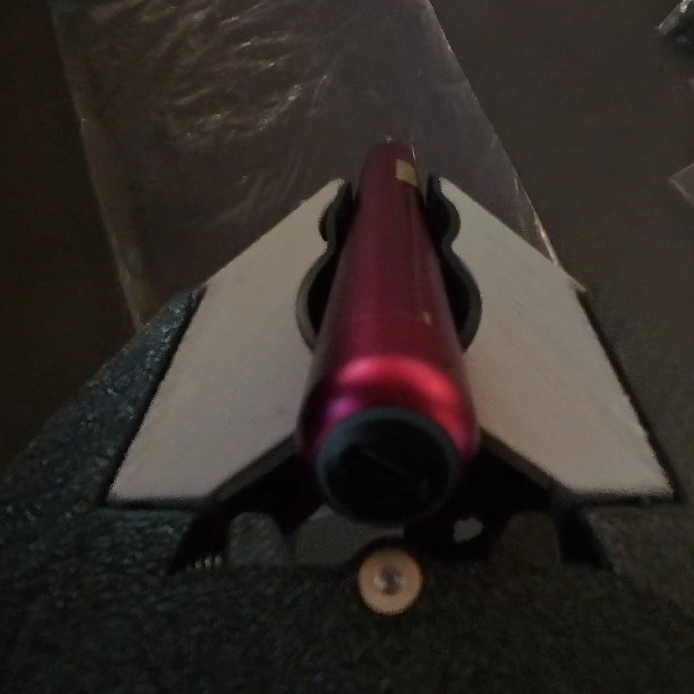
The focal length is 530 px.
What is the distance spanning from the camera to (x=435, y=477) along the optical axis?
64 millimetres

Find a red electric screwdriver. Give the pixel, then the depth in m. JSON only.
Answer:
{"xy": [390, 298], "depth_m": 0.071}

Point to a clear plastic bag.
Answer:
(241, 44)

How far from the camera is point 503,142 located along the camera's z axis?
0.224 m

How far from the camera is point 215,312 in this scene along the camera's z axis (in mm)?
93

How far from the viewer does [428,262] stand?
87 millimetres

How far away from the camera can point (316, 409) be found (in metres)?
0.062

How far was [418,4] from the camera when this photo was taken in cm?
23.4

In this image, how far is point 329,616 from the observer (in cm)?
5.6
